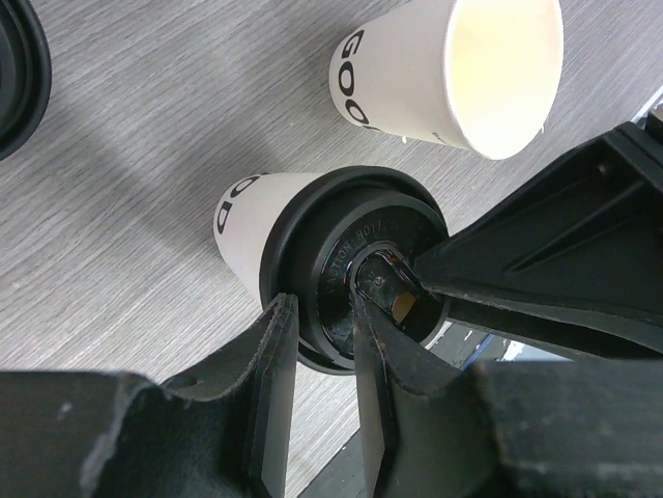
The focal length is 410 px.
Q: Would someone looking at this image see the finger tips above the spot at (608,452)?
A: Yes.
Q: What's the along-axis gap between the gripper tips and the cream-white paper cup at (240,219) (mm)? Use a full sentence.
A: The forward offset of the cream-white paper cup at (240,219) from the gripper's fingertips along the gripper's axis is 52 mm.
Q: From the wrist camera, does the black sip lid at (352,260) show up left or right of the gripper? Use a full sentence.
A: Horizontally, the black sip lid at (352,260) is offset from the gripper to the right.
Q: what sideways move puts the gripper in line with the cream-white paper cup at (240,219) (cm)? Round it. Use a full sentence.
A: The lateral move that lines the hand up with the cream-white paper cup at (240,219) is 4 cm left.
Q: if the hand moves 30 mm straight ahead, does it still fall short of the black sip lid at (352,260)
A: No
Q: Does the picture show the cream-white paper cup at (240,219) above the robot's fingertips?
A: Yes.
